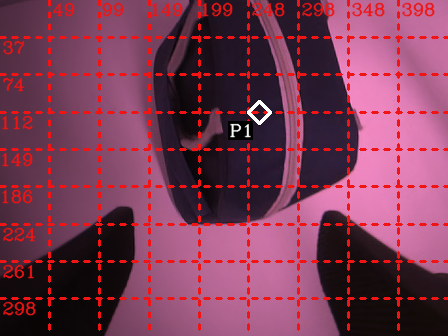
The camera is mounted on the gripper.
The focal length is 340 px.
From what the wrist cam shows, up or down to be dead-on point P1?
Up
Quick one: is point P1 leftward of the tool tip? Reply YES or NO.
NO
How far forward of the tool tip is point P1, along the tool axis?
About 155 millimeters
